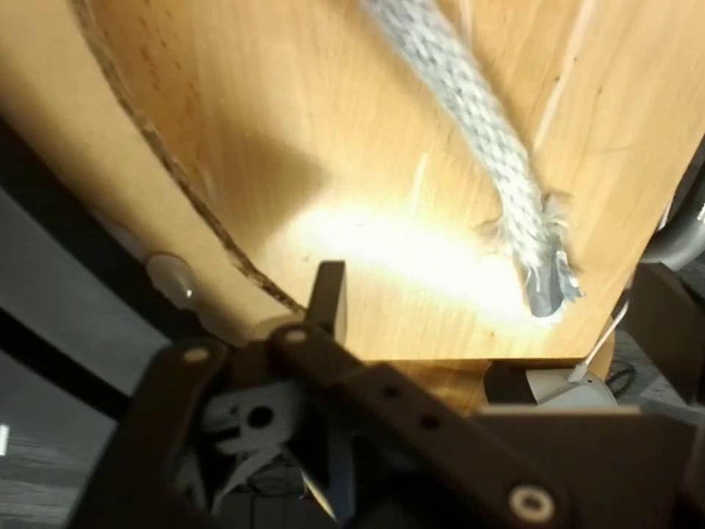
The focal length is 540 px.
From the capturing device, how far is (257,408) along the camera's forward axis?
0.113 meters

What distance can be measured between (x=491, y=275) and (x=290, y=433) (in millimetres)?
162

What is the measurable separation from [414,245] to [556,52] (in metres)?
0.096

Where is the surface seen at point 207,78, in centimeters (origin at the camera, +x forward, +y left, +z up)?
(18.4, 4.9, 6.3)

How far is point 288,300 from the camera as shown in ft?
0.576

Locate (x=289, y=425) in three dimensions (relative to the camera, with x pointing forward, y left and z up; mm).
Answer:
(115, 13, -34)

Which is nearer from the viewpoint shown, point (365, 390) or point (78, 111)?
point (365, 390)

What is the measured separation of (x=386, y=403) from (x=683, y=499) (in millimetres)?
44

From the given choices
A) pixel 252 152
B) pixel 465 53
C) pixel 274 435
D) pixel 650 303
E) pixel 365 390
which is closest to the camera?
pixel 365 390

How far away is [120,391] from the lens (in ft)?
0.543

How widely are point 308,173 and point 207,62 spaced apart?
5.3cm

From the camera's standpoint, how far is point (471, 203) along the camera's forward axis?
22.8cm

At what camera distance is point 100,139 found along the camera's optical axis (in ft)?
0.440

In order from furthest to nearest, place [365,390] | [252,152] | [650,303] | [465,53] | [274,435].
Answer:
[252,152]
[465,53]
[650,303]
[274,435]
[365,390]

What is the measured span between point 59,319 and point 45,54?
0.062 m

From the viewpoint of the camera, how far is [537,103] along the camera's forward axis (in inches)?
7.95

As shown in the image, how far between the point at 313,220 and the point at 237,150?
4.2 cm

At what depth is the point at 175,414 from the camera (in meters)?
0.095

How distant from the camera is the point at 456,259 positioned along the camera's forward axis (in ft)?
0.805

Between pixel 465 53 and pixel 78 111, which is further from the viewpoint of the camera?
pixel 465 53

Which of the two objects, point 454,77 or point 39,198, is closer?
point 39,198

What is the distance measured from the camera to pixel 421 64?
18.2cm

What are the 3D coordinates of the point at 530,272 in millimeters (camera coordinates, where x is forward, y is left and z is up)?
(249, -85, -4)
